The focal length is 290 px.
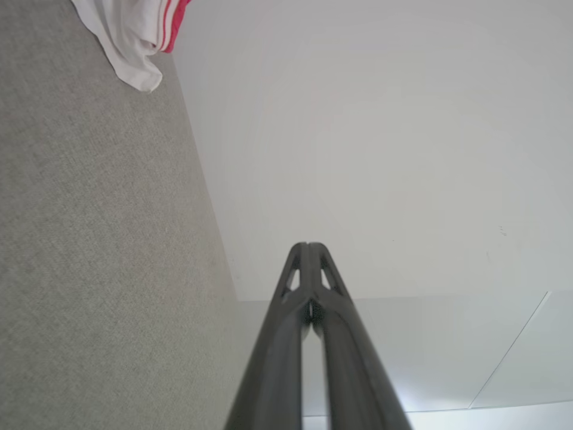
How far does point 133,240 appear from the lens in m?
0.242

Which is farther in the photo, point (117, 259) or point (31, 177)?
point (117, 259)

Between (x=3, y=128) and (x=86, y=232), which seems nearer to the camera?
(x=3, y=128)

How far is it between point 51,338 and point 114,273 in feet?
0.184

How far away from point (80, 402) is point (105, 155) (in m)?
0.162

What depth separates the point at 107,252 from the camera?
0.214 meters

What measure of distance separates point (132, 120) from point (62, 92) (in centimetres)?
7.0

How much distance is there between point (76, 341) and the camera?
0.188 metres

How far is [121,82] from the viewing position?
237mm

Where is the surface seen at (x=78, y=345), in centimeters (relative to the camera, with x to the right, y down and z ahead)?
(-12.8, 8.1, 18.9)

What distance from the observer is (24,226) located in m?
0.156

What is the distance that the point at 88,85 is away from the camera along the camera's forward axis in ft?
0.657

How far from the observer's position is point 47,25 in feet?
0.554

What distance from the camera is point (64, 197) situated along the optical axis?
0.590 ft

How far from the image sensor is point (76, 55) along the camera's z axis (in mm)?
190

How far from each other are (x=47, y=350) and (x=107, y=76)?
18.4 centimetres

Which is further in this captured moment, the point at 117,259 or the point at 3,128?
the point at 117,259

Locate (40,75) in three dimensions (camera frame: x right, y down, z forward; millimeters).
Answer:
(-137, -78, 166)

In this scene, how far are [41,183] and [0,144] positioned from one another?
2.7 cm

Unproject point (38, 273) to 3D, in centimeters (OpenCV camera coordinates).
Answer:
(-13.2, 3.1, 16.3)

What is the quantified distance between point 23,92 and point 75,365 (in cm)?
15.9
